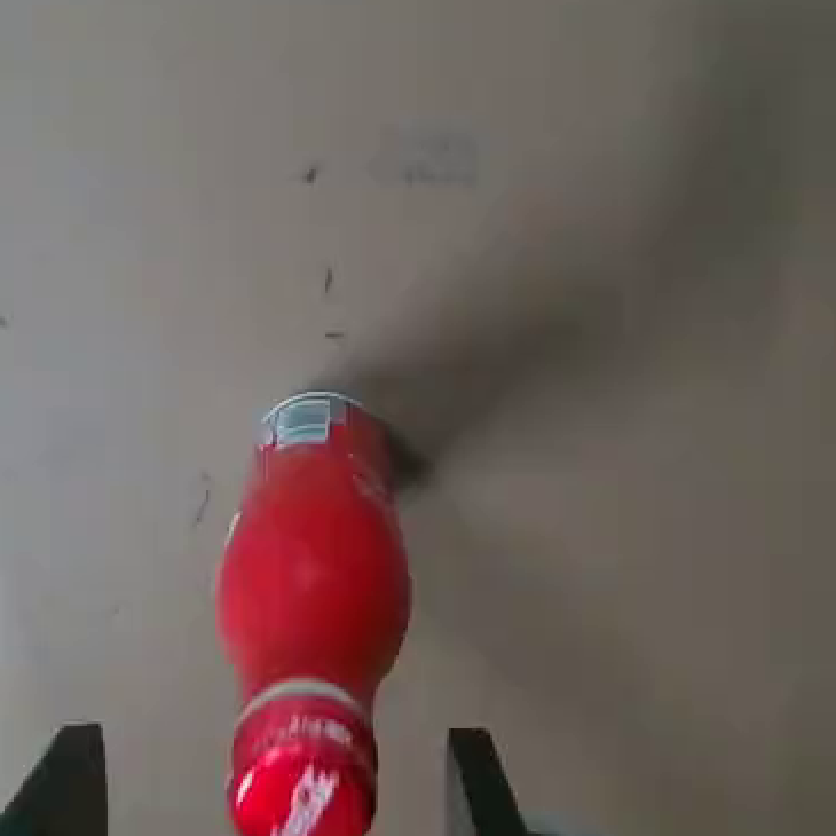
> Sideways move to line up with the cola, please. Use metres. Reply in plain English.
0.005 m right, roughly.
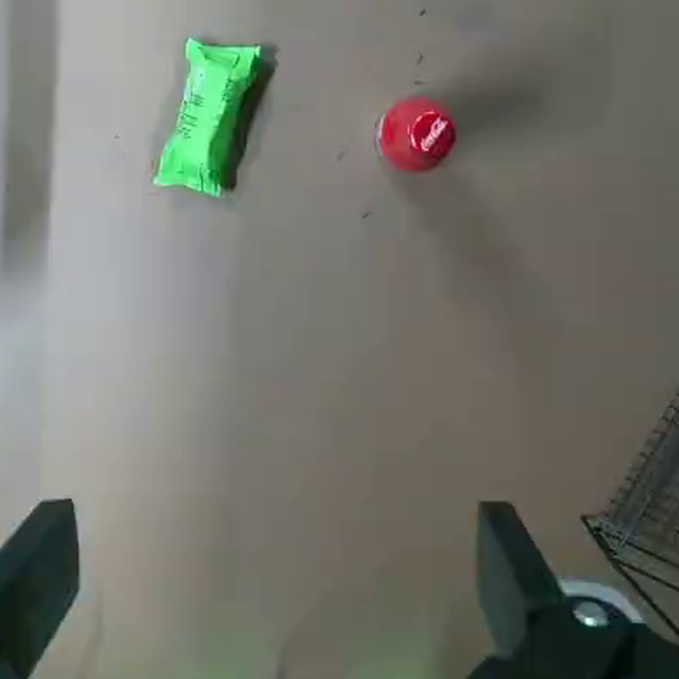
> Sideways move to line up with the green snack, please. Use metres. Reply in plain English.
0.081 m left, roughly.
